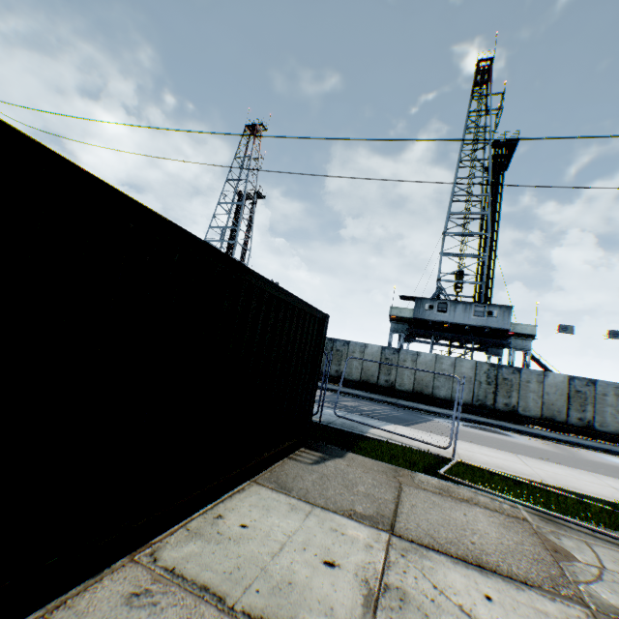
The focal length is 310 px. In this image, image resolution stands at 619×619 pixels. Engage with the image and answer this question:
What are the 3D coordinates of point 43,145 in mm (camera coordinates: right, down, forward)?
(-1625, -1000, 1888)

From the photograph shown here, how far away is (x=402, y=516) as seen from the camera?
4414mm

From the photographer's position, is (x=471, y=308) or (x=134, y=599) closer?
(x=134, y=599)

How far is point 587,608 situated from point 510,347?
2441 cm

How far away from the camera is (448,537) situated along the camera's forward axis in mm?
4082

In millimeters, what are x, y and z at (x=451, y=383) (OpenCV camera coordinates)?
(9392, 4905, 20516)

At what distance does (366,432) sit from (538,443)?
10.5m

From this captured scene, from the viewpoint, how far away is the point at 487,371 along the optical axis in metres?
19.9

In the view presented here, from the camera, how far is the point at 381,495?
500cm

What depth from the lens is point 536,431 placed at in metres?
16.8

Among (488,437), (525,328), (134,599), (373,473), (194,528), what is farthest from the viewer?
(525,328)

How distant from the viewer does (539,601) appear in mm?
3150

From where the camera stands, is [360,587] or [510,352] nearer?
[360,587]

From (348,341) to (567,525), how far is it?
18333mm

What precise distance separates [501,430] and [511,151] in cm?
2844

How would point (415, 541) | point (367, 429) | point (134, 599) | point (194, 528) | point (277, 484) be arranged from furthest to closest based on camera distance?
point (367, 429), point (277, 484), point (415, 541), point (194, 528), point (134, 599)

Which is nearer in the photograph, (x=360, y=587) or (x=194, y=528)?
(x=360, y=587)

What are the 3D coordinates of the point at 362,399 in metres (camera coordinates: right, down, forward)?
(3.18, 5.45, 18.66)

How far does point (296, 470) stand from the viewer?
5410 mm

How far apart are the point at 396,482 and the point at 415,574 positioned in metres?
2.59

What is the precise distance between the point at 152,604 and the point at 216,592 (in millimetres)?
479

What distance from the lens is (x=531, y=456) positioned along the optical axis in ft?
36.8

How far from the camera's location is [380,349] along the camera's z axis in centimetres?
2248
